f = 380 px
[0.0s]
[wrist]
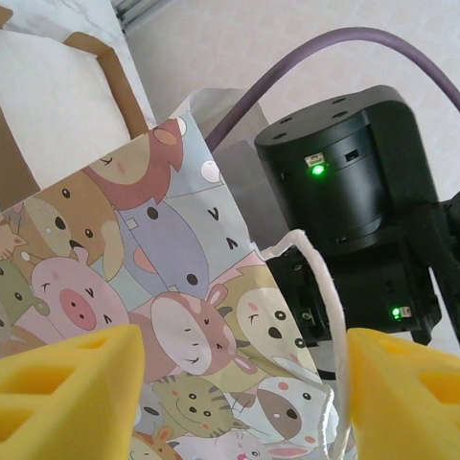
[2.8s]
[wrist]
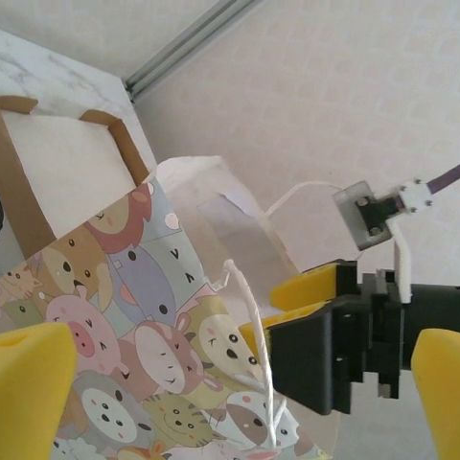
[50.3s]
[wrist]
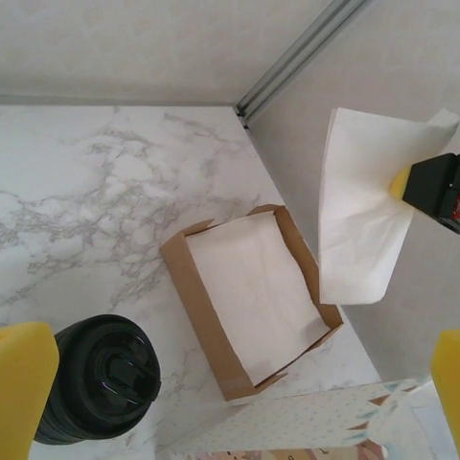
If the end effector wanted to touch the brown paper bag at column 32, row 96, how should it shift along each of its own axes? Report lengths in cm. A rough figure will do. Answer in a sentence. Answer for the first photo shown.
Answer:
The end effector reaches the brown paper bag at column 32, row 96 with its fingertips after moving 22 cm left, 0 cm up and 33 cm forward.
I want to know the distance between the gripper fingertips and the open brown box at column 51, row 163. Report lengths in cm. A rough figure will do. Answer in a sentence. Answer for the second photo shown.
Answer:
Distance from the claw tips to the open brown box at column 51, row 163 is estimated at 45 cm.
